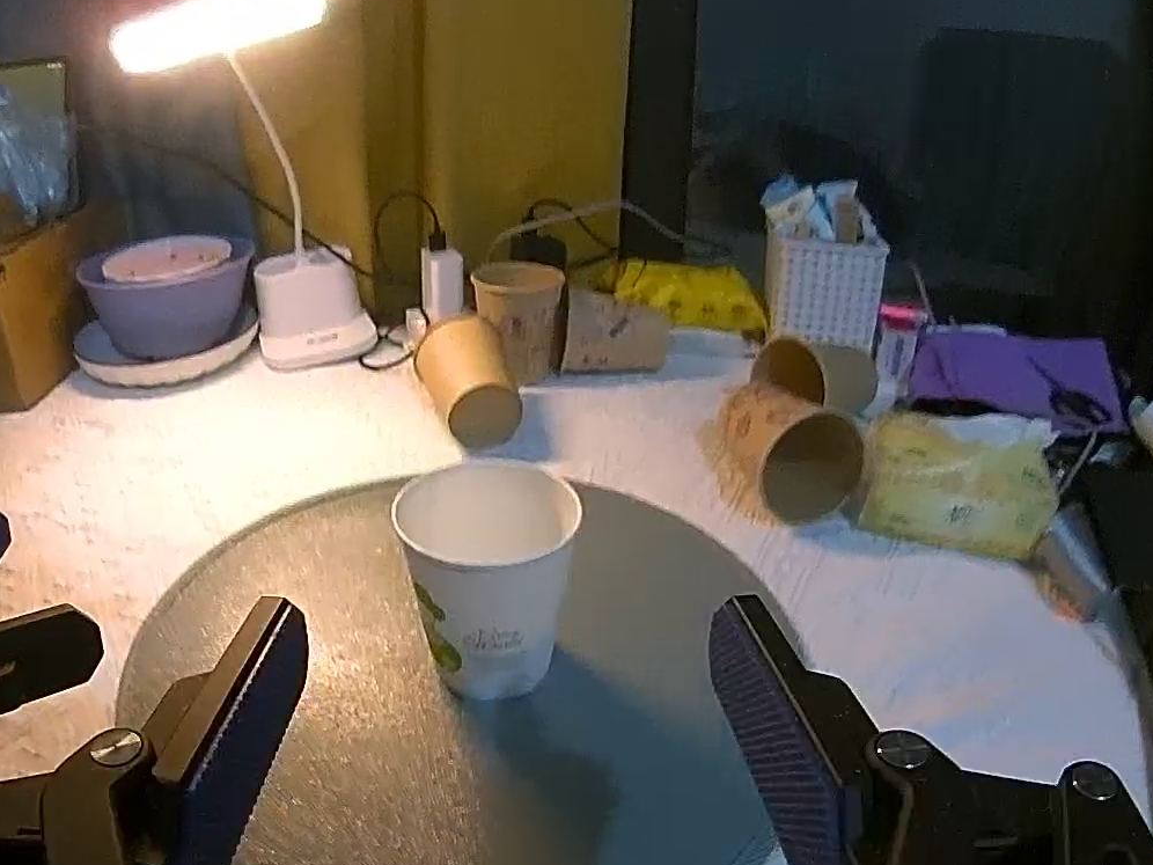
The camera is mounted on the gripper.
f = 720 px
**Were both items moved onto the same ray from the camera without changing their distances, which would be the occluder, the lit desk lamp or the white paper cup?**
the white paper cup

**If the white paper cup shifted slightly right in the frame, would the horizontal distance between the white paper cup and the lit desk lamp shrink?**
no

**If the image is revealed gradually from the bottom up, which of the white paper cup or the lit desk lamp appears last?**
the lit desk lamp

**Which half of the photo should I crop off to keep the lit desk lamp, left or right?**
right

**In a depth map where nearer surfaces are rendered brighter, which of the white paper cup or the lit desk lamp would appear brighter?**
the white paper cup

